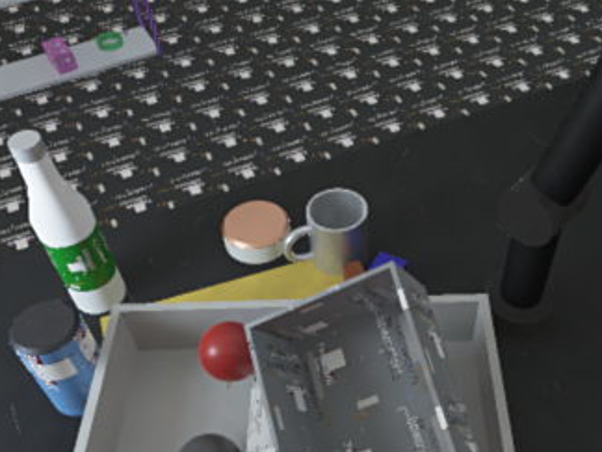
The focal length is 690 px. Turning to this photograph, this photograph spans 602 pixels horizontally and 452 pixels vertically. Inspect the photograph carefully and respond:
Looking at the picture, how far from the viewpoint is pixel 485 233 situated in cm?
88.7

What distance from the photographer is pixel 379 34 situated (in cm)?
274.4

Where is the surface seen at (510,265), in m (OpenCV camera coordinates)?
(0.225, 0.042, 0.724)

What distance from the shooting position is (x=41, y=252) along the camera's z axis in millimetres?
930

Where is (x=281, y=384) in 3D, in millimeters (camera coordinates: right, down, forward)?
(-17, 140, 605)

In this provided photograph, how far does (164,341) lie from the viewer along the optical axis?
30.87 inches

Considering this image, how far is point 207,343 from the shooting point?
0.676m

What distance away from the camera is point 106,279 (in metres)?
0.824

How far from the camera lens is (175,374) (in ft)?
2.526

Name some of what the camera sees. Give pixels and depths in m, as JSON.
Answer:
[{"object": "can", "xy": [255, 231], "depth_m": 0.874}, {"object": "bin", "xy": [365, 410], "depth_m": 0.616}]

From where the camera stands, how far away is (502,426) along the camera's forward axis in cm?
60.7
